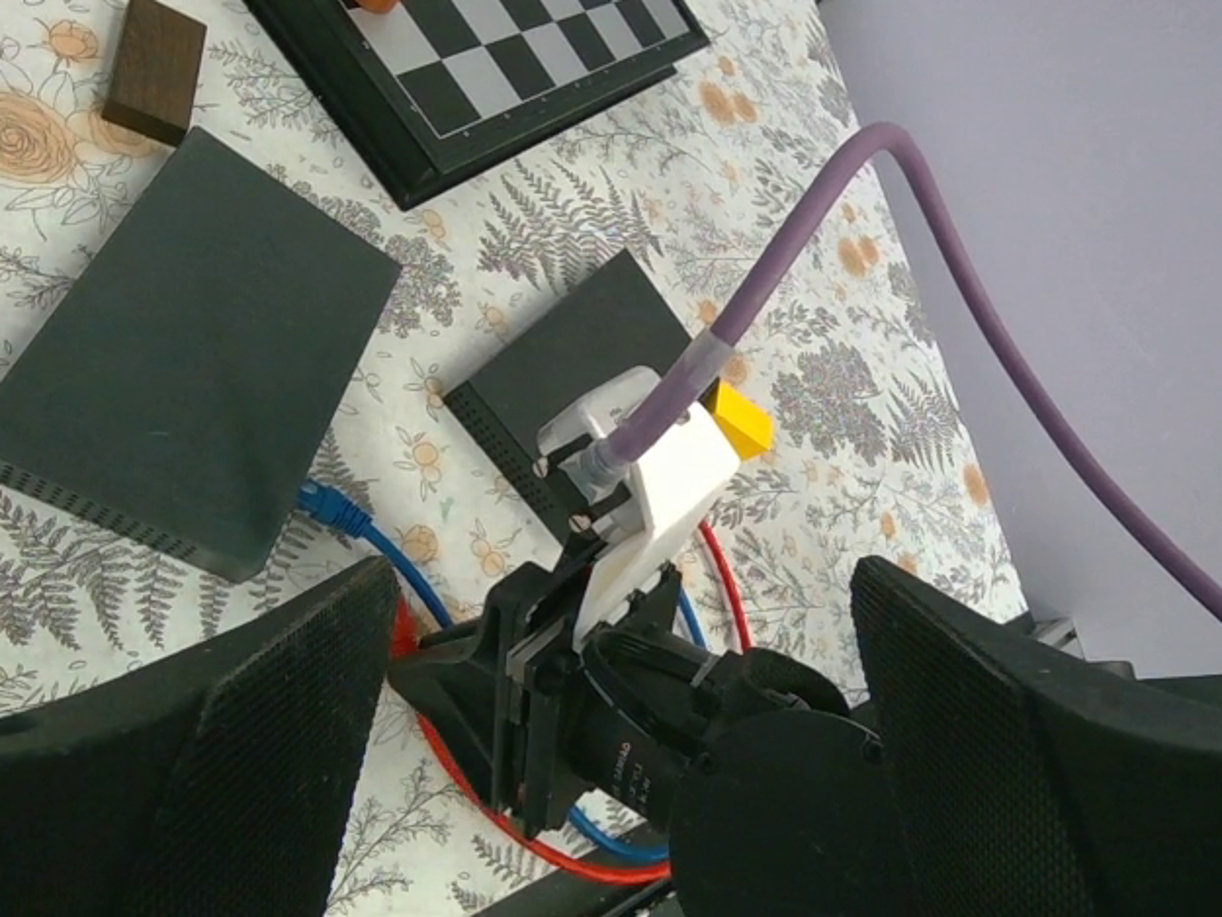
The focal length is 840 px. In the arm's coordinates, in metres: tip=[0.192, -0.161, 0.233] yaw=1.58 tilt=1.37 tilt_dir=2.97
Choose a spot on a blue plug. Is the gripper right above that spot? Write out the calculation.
Blue plug: pixel (325, 503)
Spot straight below the gripper: (222, 700)
Error right in the image ≈ 0.020 m
Error up in the image ≈ 0.077 m
Image right, in the arm's axes = (cos(yaw), sin(yaw)) = (cos(1.58), sin(1.58)) = (-0.009, 1.000)
Image up, in the arm's axes = (-sin(yaw), cos(yaw)) = (-1.000, -0.009)
Move = error right × image right + error up × image up = 0.020 × (-0.009, 1.000) + 0.077 × (-1.000, -0.009) = (-0.077, 0.019) m
Goal = tip + move = (0.192, -0.161) + (-0.077, 0.019) = (0.115, -0.142) m
Length of the move = √((-0.077)² + 0.019²) = 0.079 m
Lined up (within 0.02 m)? 0.079 ≥ 0.02, so no
